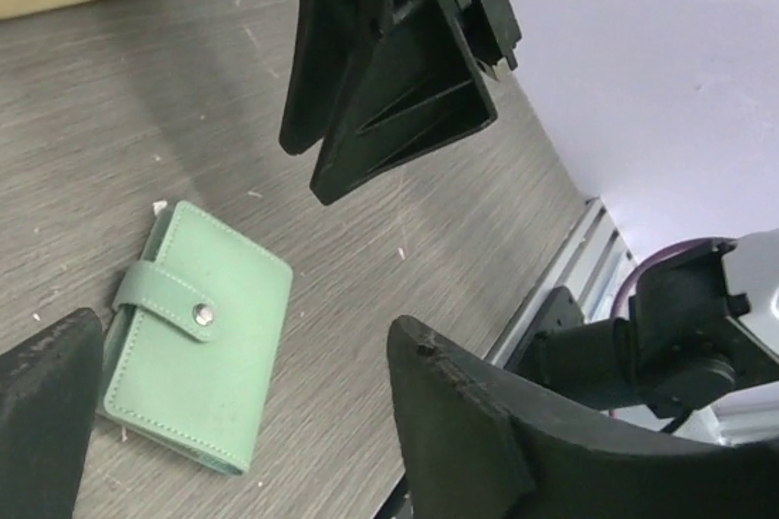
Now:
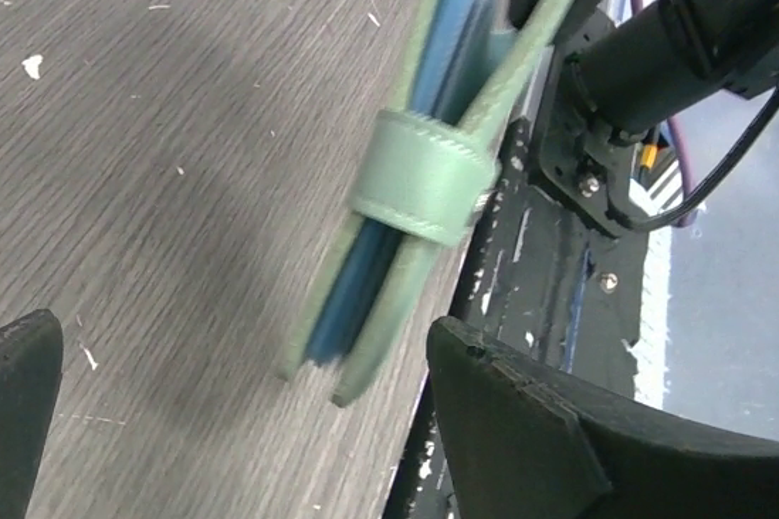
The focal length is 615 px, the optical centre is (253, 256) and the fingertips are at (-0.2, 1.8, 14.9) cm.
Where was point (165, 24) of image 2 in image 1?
[255, 208]
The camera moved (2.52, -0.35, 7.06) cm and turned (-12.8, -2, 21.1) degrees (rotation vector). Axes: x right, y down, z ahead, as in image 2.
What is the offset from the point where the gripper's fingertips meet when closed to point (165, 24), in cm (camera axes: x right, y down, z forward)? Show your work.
Same point in image 1: (255, 208)
Lens distortion: small
With the camera's turn undone = (255, 208) rotated by (12.8, 2, -21.1) degrees = (233, 67)
Parallax in x = 233 - 165 = 68 px
Pixels from centre = 233 - 253 = -20 px
Depth = (focal length × move right - pixels from centre × move ahead) / parallax = (615 × 2.52 - (-20) × 7.06) / 68 = (1549.8 - (-141.2)) / 68 = 1691 / 68 = 24.9 cm
Right of the camera = (x - centre x) × depth / focal length = (165 - 253) × 24.9 / 615 = -3.6 cm
Down from the camera = (y - centre y) × depth / focal length = (24 - 256) × 24.9 / 615 = -9.4 cm
From the fingertips = (right, down, depth) - fingertips = (-3.6, -9.4, 24.9) - (-0.2, 1.8, 14.9) = (-3.4, -11.2, 10.0) cm
Between the fingers? no
